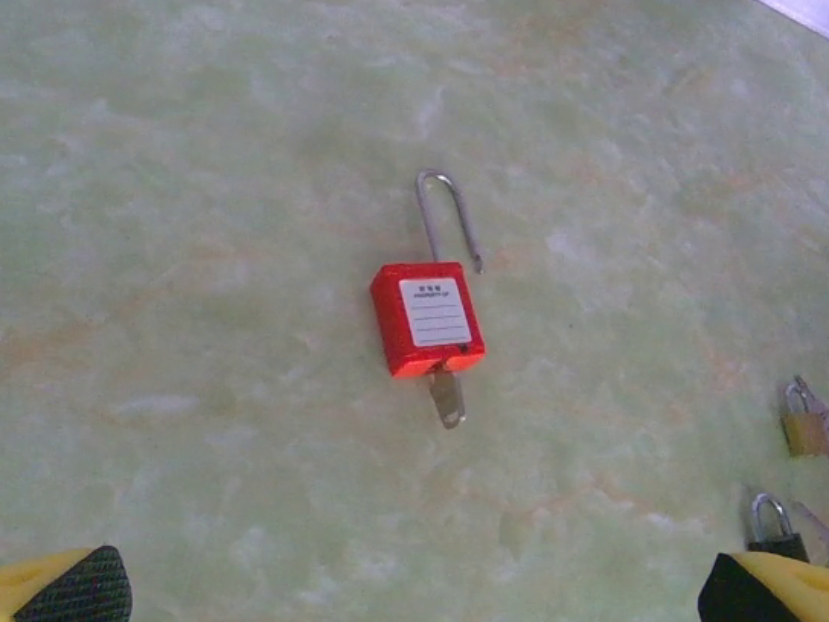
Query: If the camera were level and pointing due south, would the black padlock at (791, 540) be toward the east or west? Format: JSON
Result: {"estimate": "west"}
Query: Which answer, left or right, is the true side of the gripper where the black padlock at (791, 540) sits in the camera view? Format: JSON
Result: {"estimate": "right"}
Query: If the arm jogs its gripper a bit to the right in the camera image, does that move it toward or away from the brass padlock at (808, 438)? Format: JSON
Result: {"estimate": "toward"}
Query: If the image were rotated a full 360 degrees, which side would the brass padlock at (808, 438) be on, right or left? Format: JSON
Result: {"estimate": "right"}
